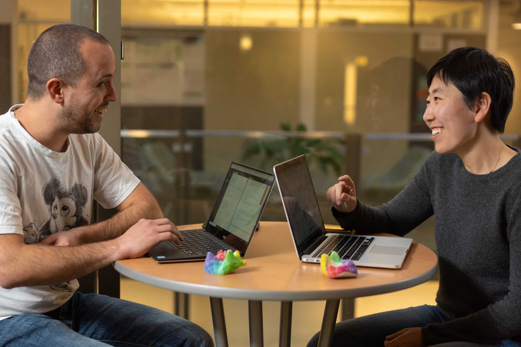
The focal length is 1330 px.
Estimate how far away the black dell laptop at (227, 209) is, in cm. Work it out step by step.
Endpoints: (250, 166), (160, 263)
True size: about 29.6 cm
Size in the image = sqrt((250 - 160)^2 + (263 - 166)^2) = 132 px
Distance = focal length * true size / size in the image = 1330 * 29.6 / 132 = 298.2 cm
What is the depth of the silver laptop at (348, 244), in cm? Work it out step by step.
Endpoints: (273, 167), (401, 266)
True size: about 36.3 cm
Size in the image = sqrt((401 - 273)^2 + (266 - 167)^2) = 162 px
Distance = focal length * true size / size in the image = 1330 * 36.3 / 162 = 298.0 cm
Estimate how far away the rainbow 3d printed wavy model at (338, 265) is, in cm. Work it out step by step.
Endpoints: (320, 267), (356, 267)
True size: about 7.5 cm
Size in the image = 356 - 320 = 36 px
Distance = focal length * true size / size in the image = 1330 * 7.5 / 36 = 277.1 cm
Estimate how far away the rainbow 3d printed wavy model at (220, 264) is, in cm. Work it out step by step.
Endpoints: (204, 265), (246, 261)
True size: about 8.9 cm
Size in the image = sqrt((246 - 204)^2 + (265 - 261)^2) = 42 px
Distance = focal length * true size / size in the image = 1330 * 8.9 / 42 = 281.8 cm
